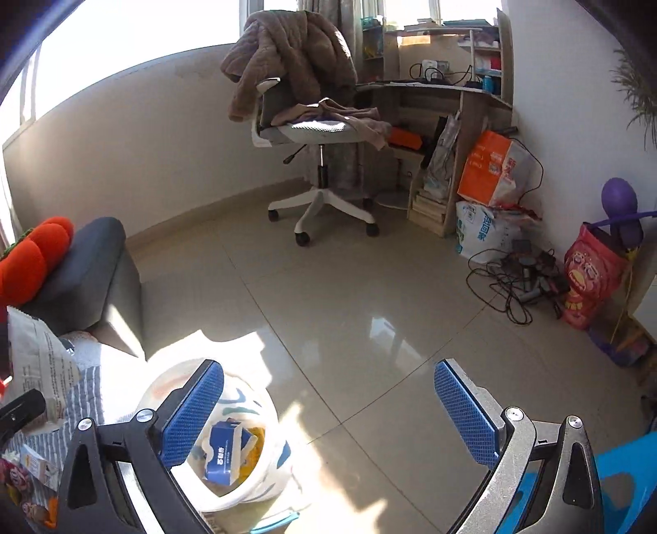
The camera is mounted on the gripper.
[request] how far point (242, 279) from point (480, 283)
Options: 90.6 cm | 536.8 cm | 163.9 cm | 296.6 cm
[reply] 90.6 cm
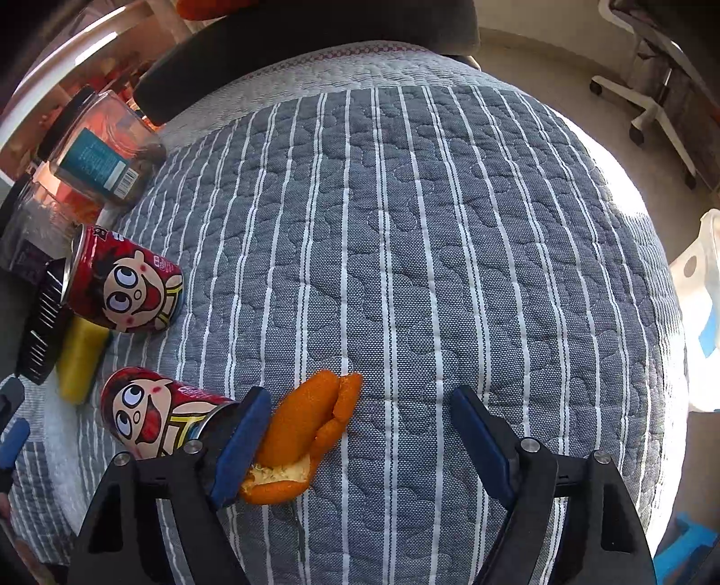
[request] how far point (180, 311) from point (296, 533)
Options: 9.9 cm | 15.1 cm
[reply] 15.1 cm
